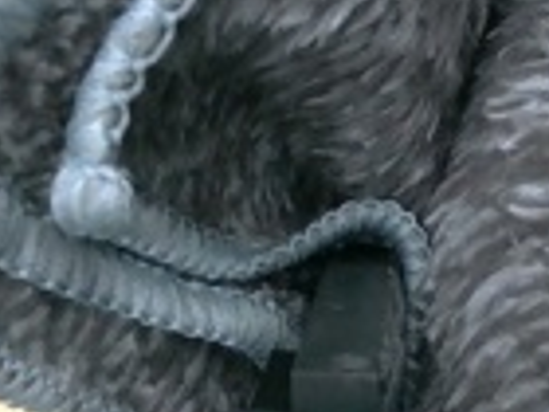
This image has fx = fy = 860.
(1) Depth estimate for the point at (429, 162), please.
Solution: 9.0 centimeters.
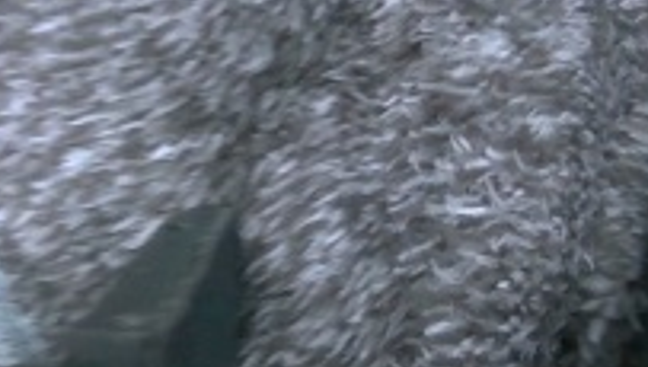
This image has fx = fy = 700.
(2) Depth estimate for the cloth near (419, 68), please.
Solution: 10.1 centimeters.
